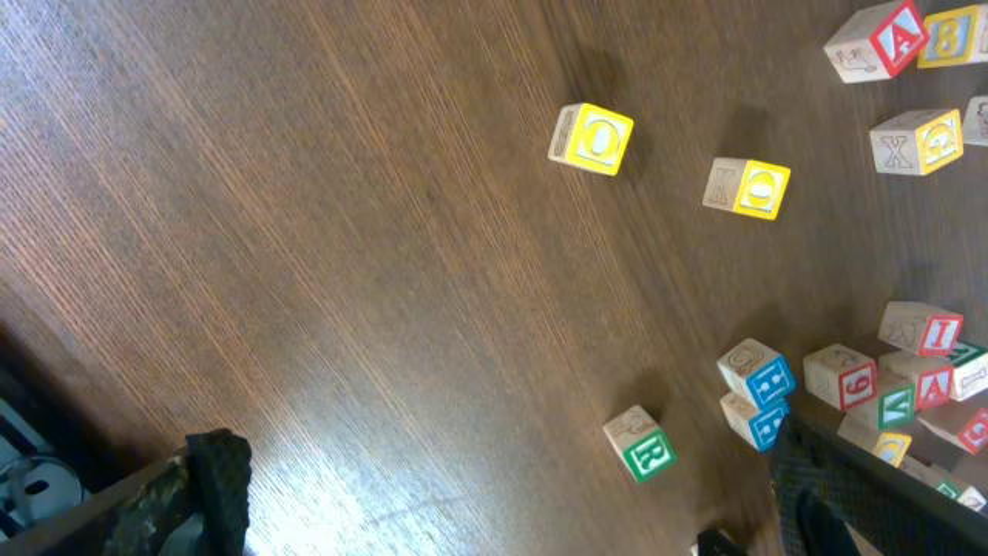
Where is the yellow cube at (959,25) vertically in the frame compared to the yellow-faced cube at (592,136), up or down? up
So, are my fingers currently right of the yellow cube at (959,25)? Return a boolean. False
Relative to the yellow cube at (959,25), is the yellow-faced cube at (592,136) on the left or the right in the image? left
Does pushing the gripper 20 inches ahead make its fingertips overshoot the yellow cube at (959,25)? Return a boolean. True
